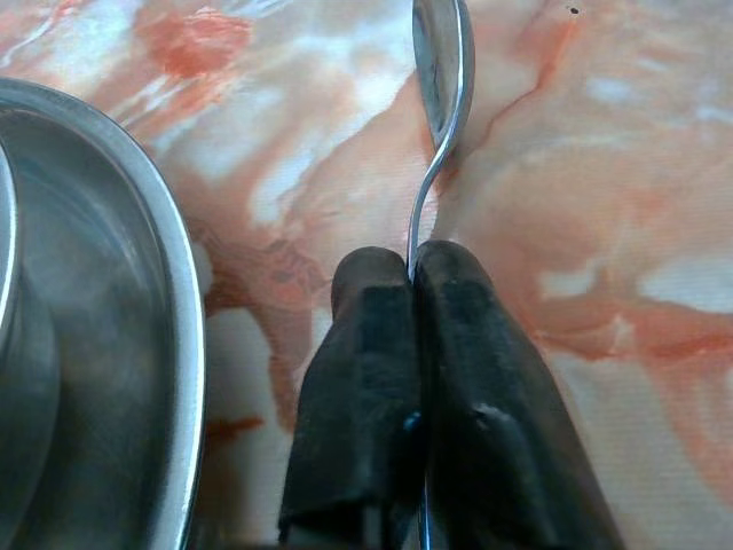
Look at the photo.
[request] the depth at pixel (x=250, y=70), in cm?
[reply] 16.6 cm.
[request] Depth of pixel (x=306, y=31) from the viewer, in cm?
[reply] 17.2 cm.
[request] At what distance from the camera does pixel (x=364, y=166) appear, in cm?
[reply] 13.3 cm.
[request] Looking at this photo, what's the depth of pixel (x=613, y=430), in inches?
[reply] 3.6 in.
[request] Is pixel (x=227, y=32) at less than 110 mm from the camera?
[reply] No.
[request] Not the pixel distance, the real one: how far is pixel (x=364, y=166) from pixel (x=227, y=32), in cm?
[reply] 9.7 cm.
